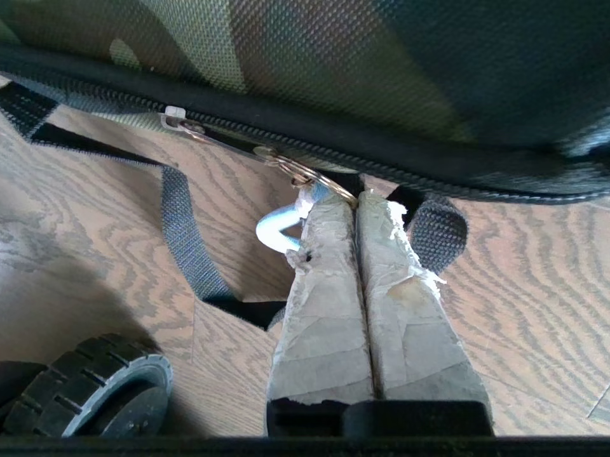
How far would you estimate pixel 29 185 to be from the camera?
1.374 feet

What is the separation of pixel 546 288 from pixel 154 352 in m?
0.336

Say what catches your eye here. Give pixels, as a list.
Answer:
- zip (265, 123)
- bag (316, 56)

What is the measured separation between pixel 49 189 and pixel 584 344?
46.5 centimetres

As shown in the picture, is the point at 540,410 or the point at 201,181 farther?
the point at 201,181

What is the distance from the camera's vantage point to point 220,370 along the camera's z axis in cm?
39.1

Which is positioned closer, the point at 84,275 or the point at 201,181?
the point at 201,181

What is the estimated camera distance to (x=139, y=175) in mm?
350

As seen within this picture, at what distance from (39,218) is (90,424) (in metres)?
0.225

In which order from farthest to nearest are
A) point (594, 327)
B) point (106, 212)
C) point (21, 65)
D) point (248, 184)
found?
point (106, 212)
point (248, 184)
point (594, 327)
point (21, 65)

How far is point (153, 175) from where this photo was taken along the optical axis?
34.2 centimetres

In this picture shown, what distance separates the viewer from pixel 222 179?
31.4 cm

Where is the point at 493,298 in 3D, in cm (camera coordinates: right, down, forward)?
(11.9, 4.4, 25.4)

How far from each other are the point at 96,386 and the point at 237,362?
115mm

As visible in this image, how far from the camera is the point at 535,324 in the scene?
0.813 feet

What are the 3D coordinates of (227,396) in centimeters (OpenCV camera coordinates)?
(-7.5, 16.4, 39.9)

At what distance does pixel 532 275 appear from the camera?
240 millimetres

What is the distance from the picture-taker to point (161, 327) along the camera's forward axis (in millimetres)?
407
